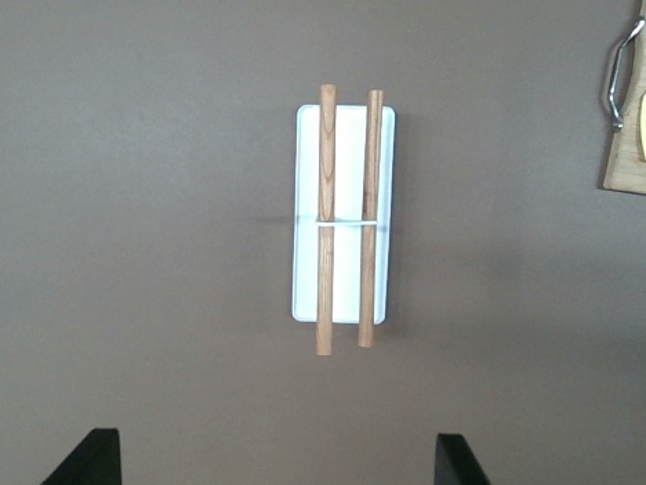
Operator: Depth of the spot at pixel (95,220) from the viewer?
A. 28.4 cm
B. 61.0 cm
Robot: B.
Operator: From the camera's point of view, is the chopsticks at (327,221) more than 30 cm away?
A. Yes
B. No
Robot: A.
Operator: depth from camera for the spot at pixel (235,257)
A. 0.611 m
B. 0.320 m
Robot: A.
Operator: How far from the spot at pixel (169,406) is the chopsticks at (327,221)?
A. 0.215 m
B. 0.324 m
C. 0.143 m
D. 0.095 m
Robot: B.
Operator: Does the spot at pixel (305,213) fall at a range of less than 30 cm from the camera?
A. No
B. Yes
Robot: A.
